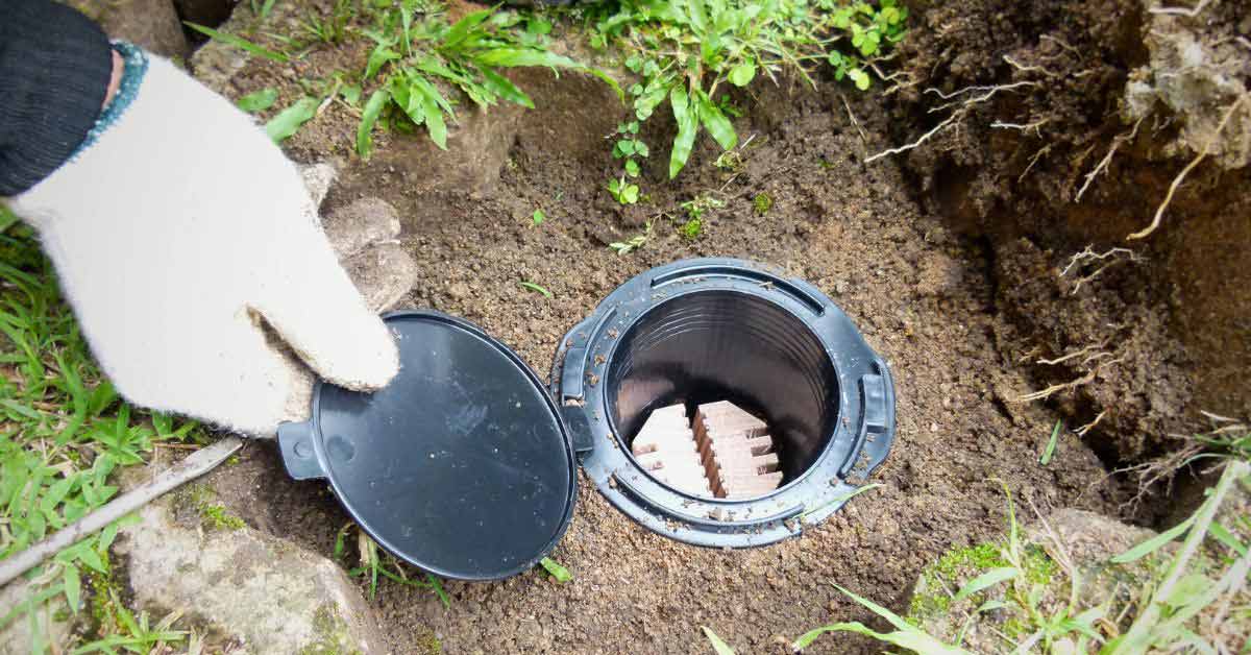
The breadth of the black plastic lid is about 4.1 inches.
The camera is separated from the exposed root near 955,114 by 14.1 inches.
